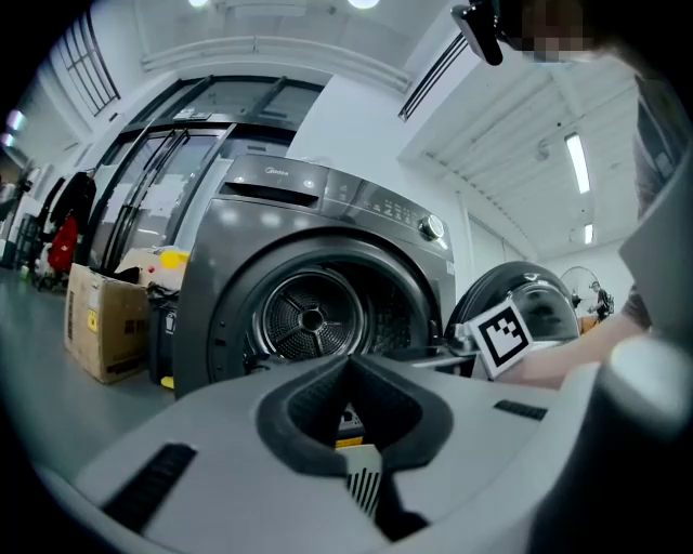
Query: Is pixel <462, 355> less than 220 millimeters out from the lens? (yes/no)
Result: yes
Query: is pixel <446, 180> closer than 1300 millimeters to the camera
(yes/no)
Result: no
Query: Distance of pixel <495, 275> from the lens?
Result: 316 millimeters
